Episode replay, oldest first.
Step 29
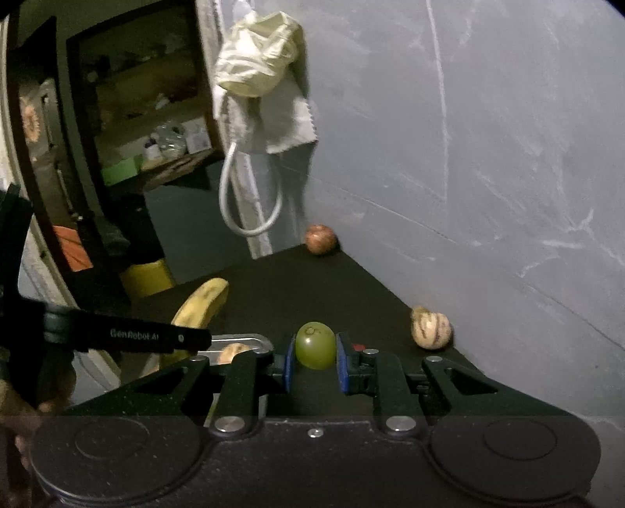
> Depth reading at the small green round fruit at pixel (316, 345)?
About 0.138 metres.
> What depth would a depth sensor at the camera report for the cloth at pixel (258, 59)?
About 0.435 metres.
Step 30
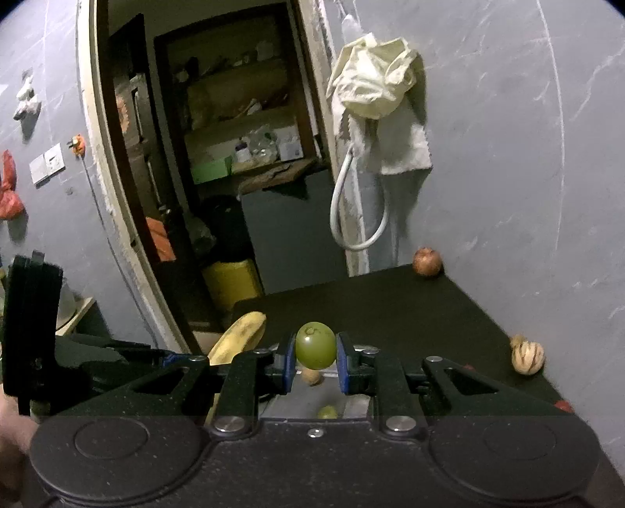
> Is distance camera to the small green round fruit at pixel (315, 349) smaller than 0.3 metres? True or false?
True.
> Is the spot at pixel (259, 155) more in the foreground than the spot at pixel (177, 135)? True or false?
False.
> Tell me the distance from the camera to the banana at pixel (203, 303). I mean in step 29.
About 0.248 metres.
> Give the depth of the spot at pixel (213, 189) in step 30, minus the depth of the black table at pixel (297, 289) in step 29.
1.438 metres.
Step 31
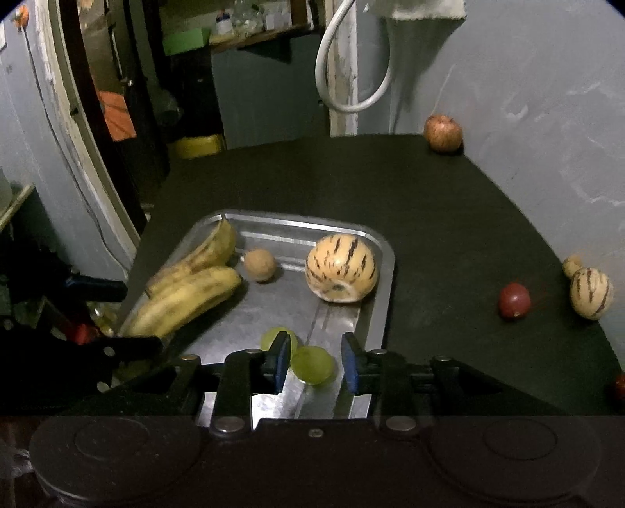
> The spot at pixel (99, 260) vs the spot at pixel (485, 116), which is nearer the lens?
The spot at pixel (485, 116).
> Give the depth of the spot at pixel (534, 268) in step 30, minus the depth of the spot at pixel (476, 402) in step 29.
0.267 metres.
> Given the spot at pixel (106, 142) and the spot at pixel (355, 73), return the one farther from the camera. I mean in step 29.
The spot at pixel (106, 142).
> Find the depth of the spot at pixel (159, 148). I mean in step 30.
About 1.298 metres.
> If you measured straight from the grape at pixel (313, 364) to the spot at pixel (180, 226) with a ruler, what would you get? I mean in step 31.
About 0.237 metres.
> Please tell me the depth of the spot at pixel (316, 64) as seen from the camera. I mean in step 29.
About 0.429 metres.
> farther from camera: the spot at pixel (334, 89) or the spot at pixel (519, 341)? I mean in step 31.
The spot at pixel (334, 89).
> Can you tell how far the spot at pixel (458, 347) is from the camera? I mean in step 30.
About 0.415 metres.
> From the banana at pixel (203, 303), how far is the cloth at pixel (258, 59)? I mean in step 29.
About 0.463 metres.
